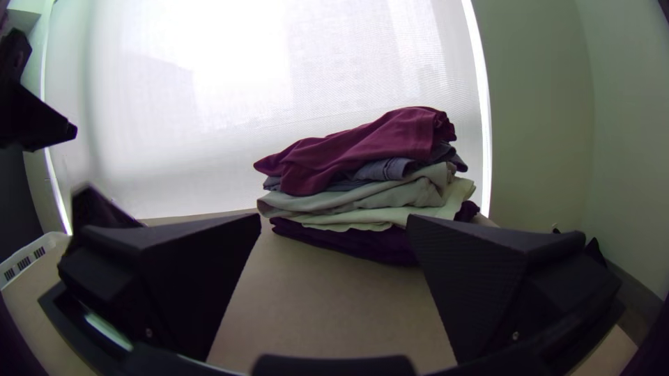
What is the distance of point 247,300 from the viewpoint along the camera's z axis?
0.812 feet

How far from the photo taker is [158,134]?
0.57m

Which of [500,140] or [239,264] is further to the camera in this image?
[500,140]

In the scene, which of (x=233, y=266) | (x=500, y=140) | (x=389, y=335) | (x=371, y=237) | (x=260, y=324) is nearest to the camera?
(x=233, y=266)

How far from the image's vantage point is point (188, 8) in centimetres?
49.9

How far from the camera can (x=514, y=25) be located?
1.558 feet

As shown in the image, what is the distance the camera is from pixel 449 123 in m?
0.32

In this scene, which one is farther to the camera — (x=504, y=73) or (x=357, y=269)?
(x=504, y=73)

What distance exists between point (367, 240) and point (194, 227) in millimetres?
251

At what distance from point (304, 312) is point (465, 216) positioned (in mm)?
257

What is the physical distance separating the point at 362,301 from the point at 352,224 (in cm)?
9.7

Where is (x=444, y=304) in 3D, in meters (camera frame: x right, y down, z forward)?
(0.040, 0.053, 0.069)

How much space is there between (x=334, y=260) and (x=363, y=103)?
416 mm

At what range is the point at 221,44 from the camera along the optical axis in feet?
1.77

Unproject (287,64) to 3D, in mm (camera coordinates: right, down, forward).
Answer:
(-121, -243, 569)

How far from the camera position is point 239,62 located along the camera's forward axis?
556 mm

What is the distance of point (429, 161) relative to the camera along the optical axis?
0.26 meters

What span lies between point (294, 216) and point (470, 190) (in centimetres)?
26.8

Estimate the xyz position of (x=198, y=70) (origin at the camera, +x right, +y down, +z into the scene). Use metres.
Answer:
(-0.375, -0.244, 0.547)

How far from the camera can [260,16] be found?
532mm

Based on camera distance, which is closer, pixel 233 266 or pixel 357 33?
pixel 233 266

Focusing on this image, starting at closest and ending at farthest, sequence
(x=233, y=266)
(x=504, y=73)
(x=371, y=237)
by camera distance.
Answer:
(x=233, y=266), (x=371, y=237), (x=504, y=73)

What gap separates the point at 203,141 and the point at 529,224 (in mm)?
989
